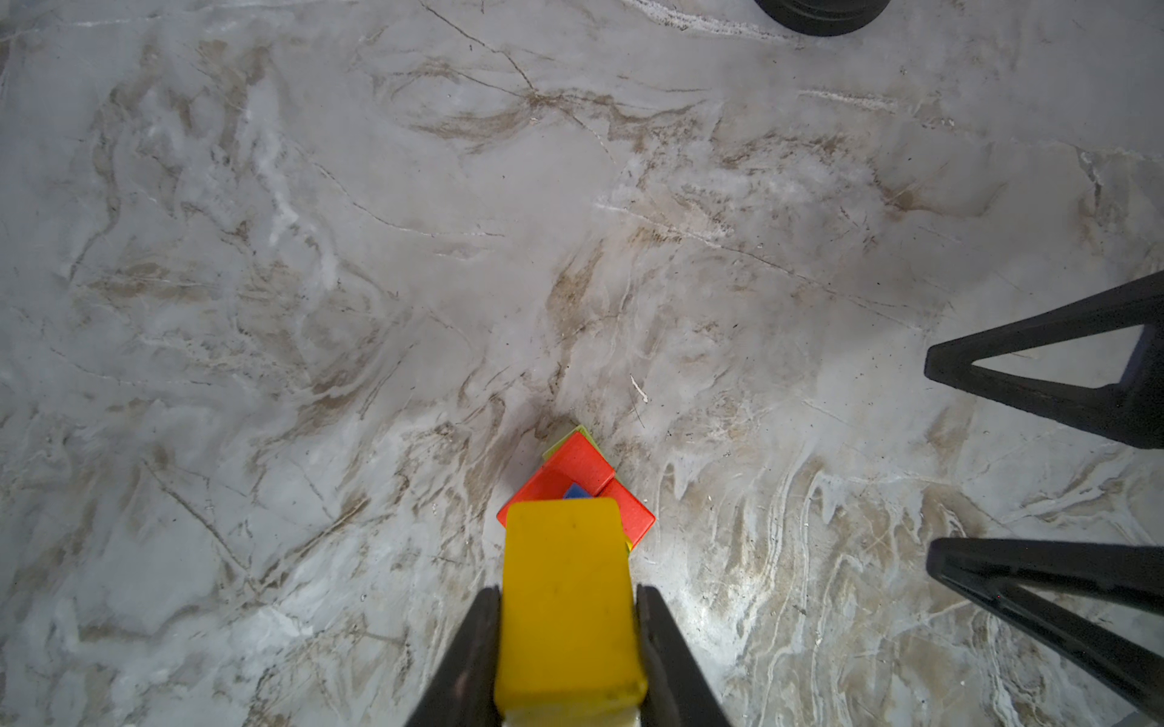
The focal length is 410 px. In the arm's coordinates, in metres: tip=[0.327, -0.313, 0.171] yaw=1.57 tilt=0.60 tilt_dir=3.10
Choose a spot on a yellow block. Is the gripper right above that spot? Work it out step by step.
Yellow block: at (571, 677)
Going straight down, the gripper lands at: (572, 619)
Error right in the picture ≈ -0.001 m
Error up in the picture ≈ -0.005 m
Picture right, in the arm's axes = (cos(yaw), sin(yaw)) = (cos(1.57), sin(1.57)) = (0.001, 1.000)
Picture up, in the arm's axes = (-sin(yaw), cos(yaw)) = (-1.000, 0.001)
Move = error right · picture right + error up · picture up = -0.001 · (0.001, 1.000) + (-0.005) · (-1.000, 0.001) = (0.005, -0.001) m
Goal = tip + move = (0.327, -0.313) + (0.005, -0.001) = (0.332, -0.314) m
Distance to move = √(0.005² + (-0.001)²) = 0.005 m
Lined up (within 0.02 m)? 0.005 < 0.02, so yes
